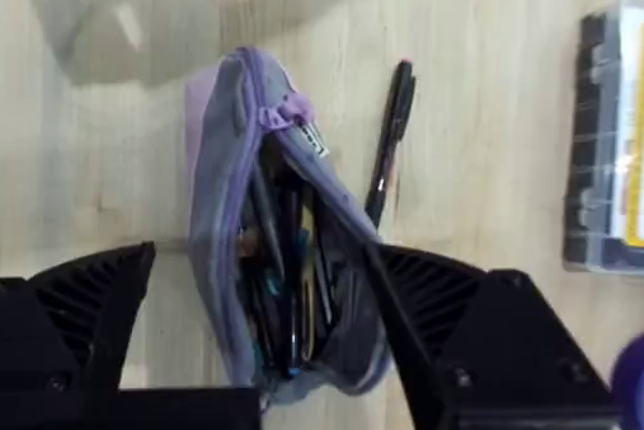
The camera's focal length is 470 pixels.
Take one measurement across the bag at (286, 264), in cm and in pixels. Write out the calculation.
True size: about 21.0 cm
Opposite edges: (259, 51), (303, 397)
Size in the image = sqrt((303 - 259)^2 + (397 - 51)^2) = 349 px
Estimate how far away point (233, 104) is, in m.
0.251
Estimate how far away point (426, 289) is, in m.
0.143
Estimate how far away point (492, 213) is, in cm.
35.1
